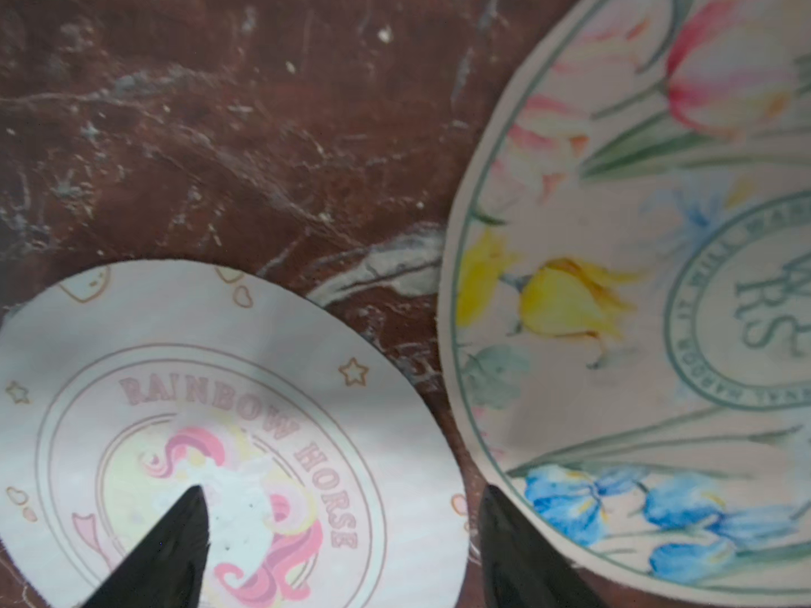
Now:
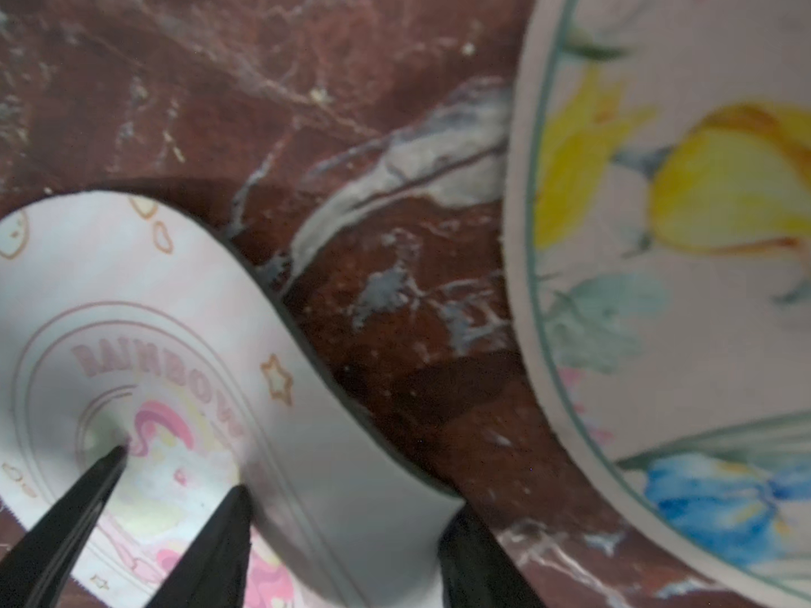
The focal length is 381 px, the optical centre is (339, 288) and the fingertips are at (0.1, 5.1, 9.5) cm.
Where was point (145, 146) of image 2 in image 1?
[192, 232]
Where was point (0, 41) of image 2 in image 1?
[88, 145]
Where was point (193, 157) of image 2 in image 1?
[229, 243]
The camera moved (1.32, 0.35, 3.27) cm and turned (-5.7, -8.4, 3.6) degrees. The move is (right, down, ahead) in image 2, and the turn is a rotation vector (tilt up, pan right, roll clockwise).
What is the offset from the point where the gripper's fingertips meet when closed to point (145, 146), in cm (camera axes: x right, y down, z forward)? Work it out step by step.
Same point in image 1: (192, 232)
Lens distortion: small
Corrected for the turn = (192, 232) rotated by (5.7, 8.4, -3.6) degrees = (247, 203)
Shift in x = 247 - 145 = 102 px
Pixels from centre = 247 - 339 = -92 px
Depth = (focal length * move right - pixels from centre * move ahead) / shift = (381 * 1.32 - (-92) * 3.27) / 102 = (502.92 - (-300.84)) / 102 = 803.76 / 102 = 7.9 cm
Right of the camera ≈ -4.0 cm
Down from the camera ≈ -2.7 cm
From the fingertips = (right, down, depth) - fingertips = (-4.0, -2.7, 7.9) - (0.1, 5.1, 9.5) = (-4.1, -7.8, -1.6) cm
Is that point where the fingertips would close? no
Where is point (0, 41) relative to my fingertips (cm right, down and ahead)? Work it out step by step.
Same point in image 1: (88, 145)
Lens distortion: small
Corrected for the turn = (88, 145) rotated by (5.7, 8.4, -3.6) degrees = (145, 128)
Shift in x = 145 - 0 = 145 px
Pixels from centre = 145 - 339 = -194 px
Depth = (focal length * move right - pixels from centre * move ahead) / shift = (381 * 1.32 - (-194) * 3.27) / 145 = (502.92 - (-634.38)) / 145 = 1137.3 / 145 = 7.8 cm
Right of the camera ≈ -6.9 cm
Down from the camera ≈ -4.8 cm
From the fingertips = (right, down, depth) - fingertips = (-6.9, -4.8, 7.8) - (0.1, 5.1, 9.5) = (-7.0, -9.9, -1.7) cm
Is that point where the fingertips would close? no
